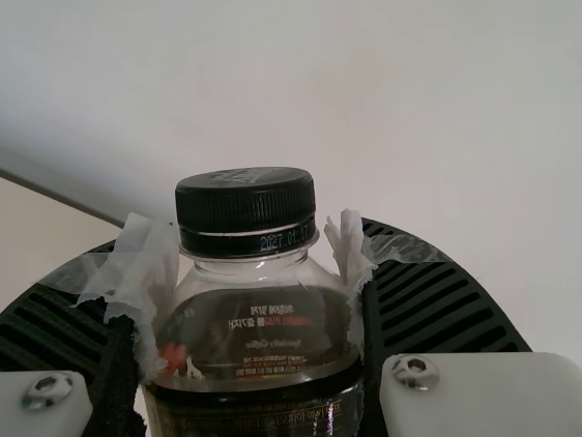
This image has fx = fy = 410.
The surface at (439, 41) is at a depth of 37.7 cm.
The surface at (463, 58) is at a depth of 39.2 cm.
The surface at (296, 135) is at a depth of 46.8 cm.
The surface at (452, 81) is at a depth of 41.3 cm.
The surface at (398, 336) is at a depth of 8.1 cm.
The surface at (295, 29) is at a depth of 36.7 cm.
